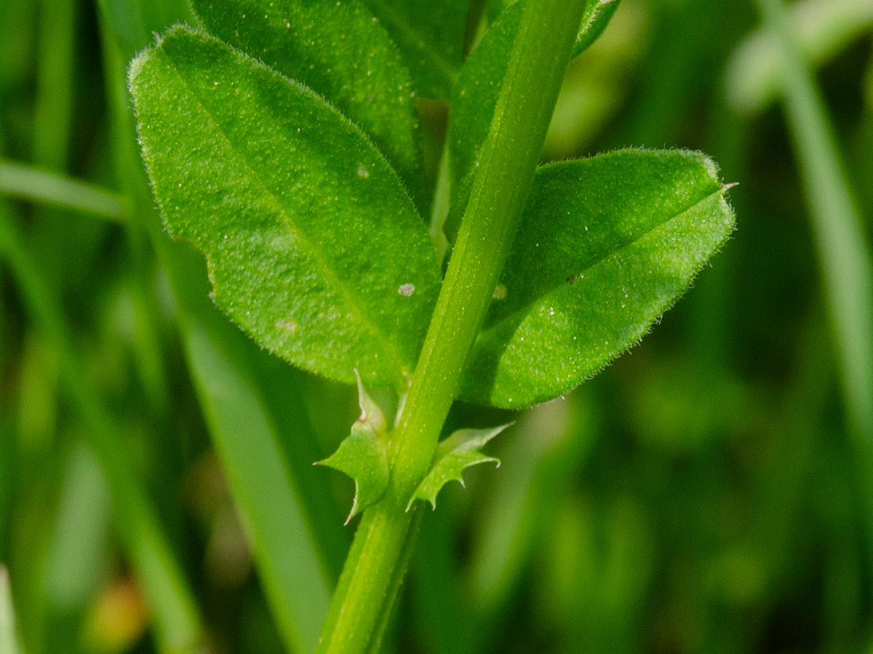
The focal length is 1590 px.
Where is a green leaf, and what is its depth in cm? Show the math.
Pixel: (284, 211)
Edges: (156, 46), (410, 368)
Size in the image = √((410 - 156)² + (368 - 46)²) = 410 px
Actual size ≈ 2.1 cm
Distance from the camera = focal length · actual size / size in the image = 1590 · 2.1 / 410 = 8.1 cm
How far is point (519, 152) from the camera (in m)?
0.072
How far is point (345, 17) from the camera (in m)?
0.084
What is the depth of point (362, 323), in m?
0.084
